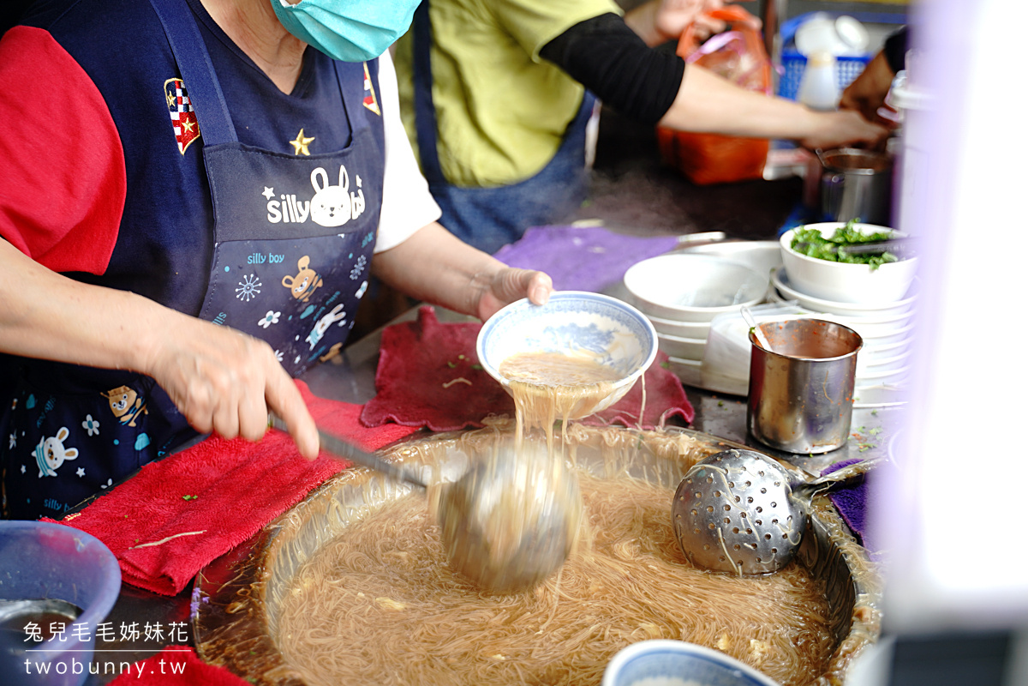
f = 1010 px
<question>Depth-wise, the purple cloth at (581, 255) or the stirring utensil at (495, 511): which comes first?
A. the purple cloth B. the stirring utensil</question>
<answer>B. the stirring utensil</answer>
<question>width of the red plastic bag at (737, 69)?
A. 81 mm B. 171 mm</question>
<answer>B. 171 mm</answer>
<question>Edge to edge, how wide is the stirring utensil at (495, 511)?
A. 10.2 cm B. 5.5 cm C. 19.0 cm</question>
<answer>A. 10.2 cm</answer>
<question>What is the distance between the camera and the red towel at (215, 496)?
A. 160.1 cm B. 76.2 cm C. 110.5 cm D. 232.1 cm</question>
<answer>B. 76.2 cm</answer>
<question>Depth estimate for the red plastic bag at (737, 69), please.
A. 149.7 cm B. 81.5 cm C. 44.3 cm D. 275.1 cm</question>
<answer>A. 149.7 cm</answer>
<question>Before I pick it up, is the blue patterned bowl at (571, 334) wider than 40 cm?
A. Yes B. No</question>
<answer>B. No</answer>
